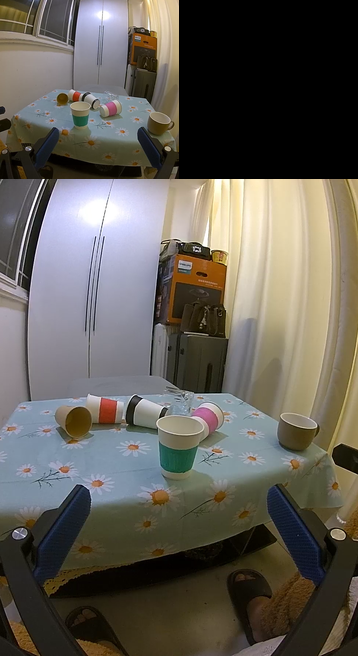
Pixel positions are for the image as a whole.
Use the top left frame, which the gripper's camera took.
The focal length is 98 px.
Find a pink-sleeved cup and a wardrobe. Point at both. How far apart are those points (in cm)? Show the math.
Pink-sleeved cup: at (111, 108), depth ≈ 44.5 cm
Wardrobe: at (100, 44), depth ≈ 156.5 cm
Offset across the image ≈ 108.6 cm
Depth offset = 156.5 - 44.5 = 112.0 cm
Straight-line distance = √(offset across the image² + depth offset²) = √(108.6² + 112.0²) = 156.0 cm
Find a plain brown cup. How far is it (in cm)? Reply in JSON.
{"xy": [62, 98], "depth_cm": 55.7}
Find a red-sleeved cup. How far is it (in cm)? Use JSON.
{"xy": [75, 95], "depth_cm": 57.7}
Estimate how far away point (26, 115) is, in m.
0.405
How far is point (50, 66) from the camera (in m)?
1.130
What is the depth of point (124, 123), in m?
0.417
